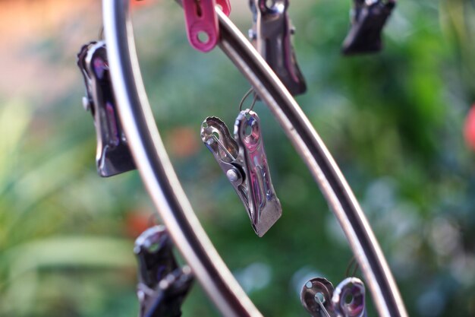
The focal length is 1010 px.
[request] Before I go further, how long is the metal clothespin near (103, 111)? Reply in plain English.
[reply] The true length of the metal clothespin near (103, 111), not its pixel size, is 5.6 centimetres.
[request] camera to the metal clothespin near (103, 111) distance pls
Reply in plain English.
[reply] The camera's distance to the metal clothespin near (103, 111) comes out to 42.5 centimetres.
